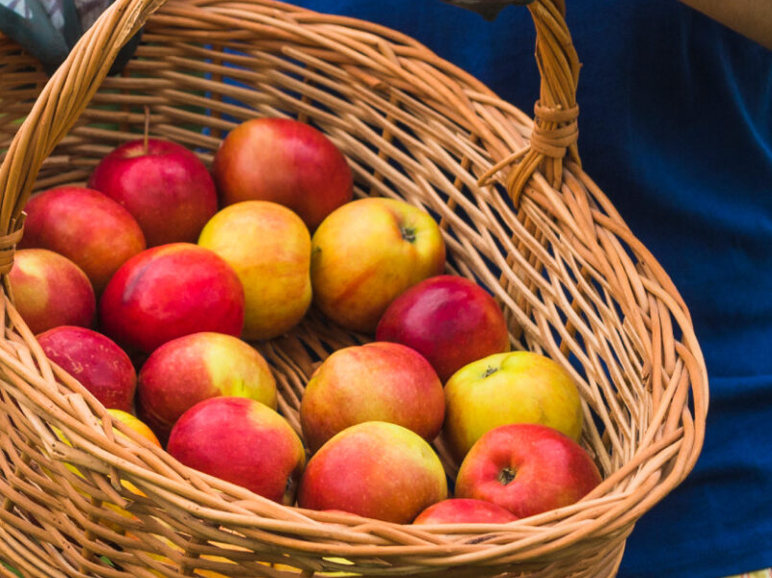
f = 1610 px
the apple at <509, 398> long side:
0.072 m
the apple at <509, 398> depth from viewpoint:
0.874 m
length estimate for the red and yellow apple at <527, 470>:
0.073 m
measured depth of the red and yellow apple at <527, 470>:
0.813 m
